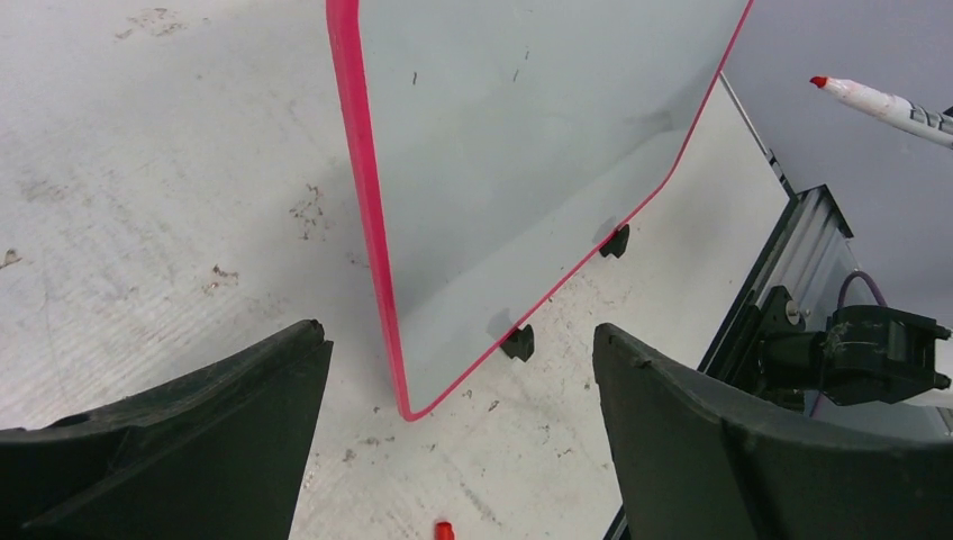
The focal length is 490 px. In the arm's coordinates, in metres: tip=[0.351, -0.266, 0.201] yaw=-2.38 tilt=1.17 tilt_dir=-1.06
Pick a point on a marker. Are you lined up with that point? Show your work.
Marker: pixel (927, 124)
Spot straight below the gripper: (313, 356)
Offset right in the picture ≈ 0.166 m
Offset up in the picture ≈ 0.084 m
Picture right, in the arm's axes = (cos(yaw), sin(yaw)) = (cos(-2.38), sin(-2.38)) = (-0.724, -0.690)
Picture up, in the arm's axes = (-sin(yaw), cos(yaw)) = (0.690, -0.724)
Move = offset right × picture right + offset up × picture up = 0.166 × (-0.724, -0.690) + 0.084 × (0.690, -0.724) = (-0.062, -0.175) m
Target = tip + move = (0.351, -0.266) + (-0.062, -0.175) = (0.289, -0.441) m
Length of the move = √((-0.062)² + (-0.175)²) = 0.186 m
Lined up (within 0.02 m)? 0.186 ≥ 0.02, so no
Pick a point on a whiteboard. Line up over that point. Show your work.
Whiteboard: pixel (520, 104)
Spot straight below the gripper: (313, 356)
Offset right in the picture ≈ 0.029 m
Offset up in the picture ≈ 0.090 m
Picture right, in the arm's axes = (cos(yaw), sin(yaw)) = (cos(-2.38), sin(-2.38)) = (-0.724, -0.690)
Picture up, in the arm's axes = (-sin(yaw), cos(yaw)) = (0.690, -0.724)
Move = offset right × picture right + offset up × picture up = 0.029 × (-0.724, -0.690) + 0.090 × (0.690, -0.724) = (0.041, -0.085) m
Target = tip + move = (0.351, -0.266) + (0.041, -0.085) = (0.392, -0.351) m
Length of the move = √(0.041² + (-0.085)²) = 0.094 m
Already lined up (within 0.02 m)? 0.094 ≥ 0.02, so no
